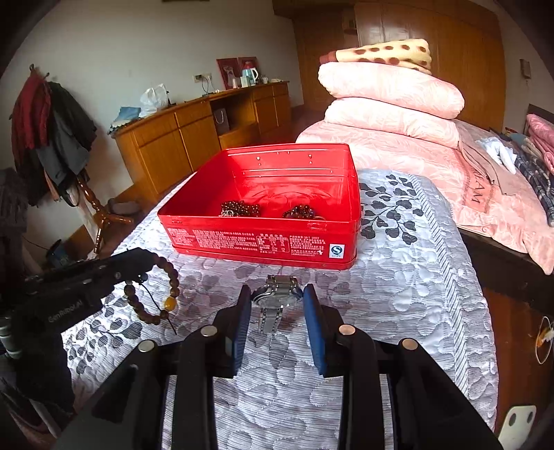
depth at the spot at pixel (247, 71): 1817 mm
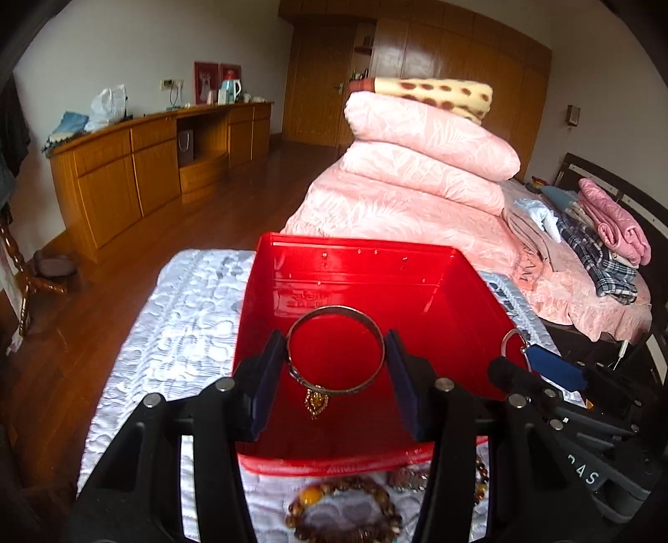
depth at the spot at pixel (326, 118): 3251 mm
